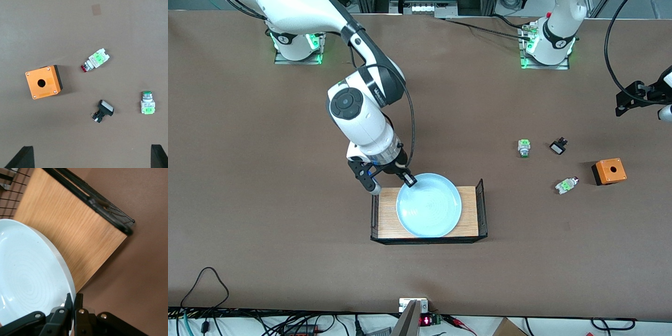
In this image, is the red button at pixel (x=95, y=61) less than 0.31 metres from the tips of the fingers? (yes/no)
No.
